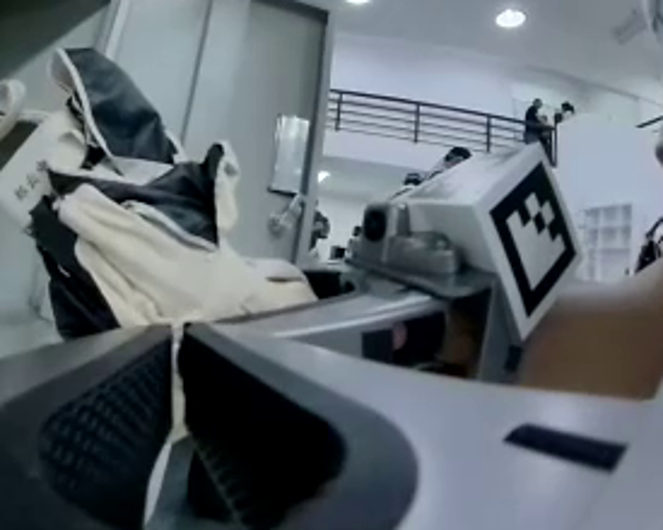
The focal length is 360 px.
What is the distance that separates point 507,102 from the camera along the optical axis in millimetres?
6211

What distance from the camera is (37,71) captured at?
0.934 ft

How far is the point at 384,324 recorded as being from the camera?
153mm

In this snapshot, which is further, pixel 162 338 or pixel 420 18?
pixel 420 18

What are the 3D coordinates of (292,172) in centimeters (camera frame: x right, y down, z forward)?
(-3.9, -10.0, 39.6)

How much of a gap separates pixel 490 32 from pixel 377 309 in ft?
23.603

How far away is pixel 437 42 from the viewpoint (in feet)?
18.977

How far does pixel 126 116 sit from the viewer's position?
12.0cm

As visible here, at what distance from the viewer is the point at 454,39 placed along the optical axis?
18.933ft

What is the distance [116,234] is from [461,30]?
23.616ft

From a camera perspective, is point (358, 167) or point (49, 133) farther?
point (358, 167)

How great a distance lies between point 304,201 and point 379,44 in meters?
6.639

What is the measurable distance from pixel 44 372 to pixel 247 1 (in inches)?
16.51

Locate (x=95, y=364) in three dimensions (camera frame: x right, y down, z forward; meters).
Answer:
(-0.050, 0.026, 0.072)

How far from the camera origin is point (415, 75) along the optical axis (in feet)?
19.691

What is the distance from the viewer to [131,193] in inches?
4.75

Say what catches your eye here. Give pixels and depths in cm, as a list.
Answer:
- umbrella (138, 249): 12.1 cm

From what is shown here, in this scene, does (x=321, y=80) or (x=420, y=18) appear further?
(x=420, y=18)
